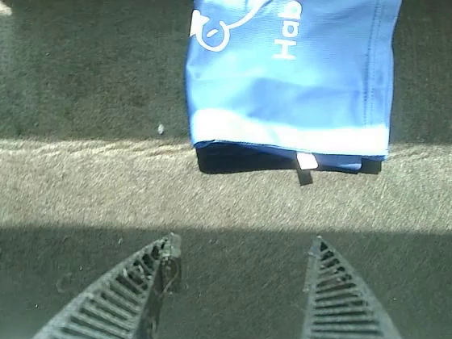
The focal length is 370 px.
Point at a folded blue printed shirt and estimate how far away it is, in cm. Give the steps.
Position in the image: (290, 80)
Edge pixels: (185, 86), (392, 86)
Span in the image = 392 - 185 = 207 px
Real span ≈ 18.7 cm
Depth = focal length × real span / span in the image = 370 × 18.7 / 207 = 33.4 cm
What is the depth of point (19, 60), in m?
0.313
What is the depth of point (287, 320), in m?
0.318
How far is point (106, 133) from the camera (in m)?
0.317
